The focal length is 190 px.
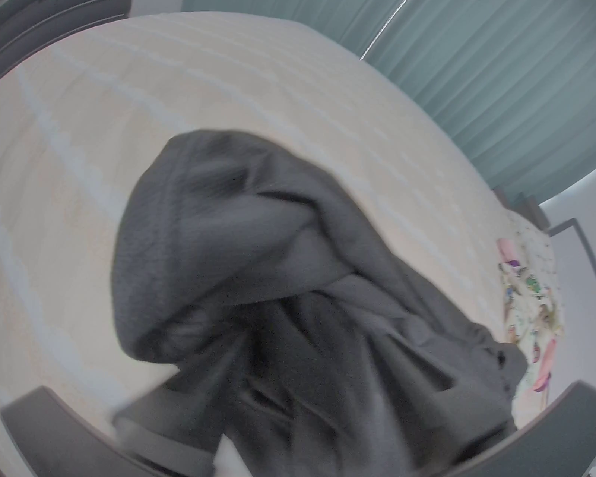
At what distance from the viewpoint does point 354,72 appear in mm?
430

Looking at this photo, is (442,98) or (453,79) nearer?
(453,79)

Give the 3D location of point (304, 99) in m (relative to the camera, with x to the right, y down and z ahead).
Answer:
(0.006, -0.181, 0.218)

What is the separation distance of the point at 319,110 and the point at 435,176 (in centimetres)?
25.9

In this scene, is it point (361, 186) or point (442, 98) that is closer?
point (361, 186)

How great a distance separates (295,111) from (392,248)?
0.590 feet

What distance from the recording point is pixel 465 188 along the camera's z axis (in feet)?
1.345

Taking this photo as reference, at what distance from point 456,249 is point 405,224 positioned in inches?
4.98

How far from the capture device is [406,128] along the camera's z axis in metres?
0.369

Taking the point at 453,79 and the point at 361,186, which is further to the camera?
the point at 453,79

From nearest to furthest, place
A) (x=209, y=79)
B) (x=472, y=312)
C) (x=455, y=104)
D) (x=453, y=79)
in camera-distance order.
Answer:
(x=209, y=79)
(x=472, y=312)
(x=453, y=79)
(x=455, y=104)

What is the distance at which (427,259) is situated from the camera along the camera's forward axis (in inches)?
7.27

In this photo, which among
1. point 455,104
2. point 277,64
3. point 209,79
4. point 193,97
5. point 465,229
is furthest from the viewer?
point 455,104

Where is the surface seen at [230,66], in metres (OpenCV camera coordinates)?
(-0.090, -0.221, 0.191)

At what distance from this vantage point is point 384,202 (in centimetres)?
19.0

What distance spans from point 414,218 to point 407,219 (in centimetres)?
1.6

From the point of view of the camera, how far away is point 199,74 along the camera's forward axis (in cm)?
16.0

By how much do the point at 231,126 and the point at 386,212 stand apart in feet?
0.549

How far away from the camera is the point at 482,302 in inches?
8.43

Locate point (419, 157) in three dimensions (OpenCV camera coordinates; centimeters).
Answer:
(23.4, -15.8, 31.4)

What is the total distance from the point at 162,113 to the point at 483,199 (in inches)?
33.80

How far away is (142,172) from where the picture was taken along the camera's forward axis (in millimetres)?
101

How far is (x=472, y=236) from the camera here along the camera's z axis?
0.285 metres
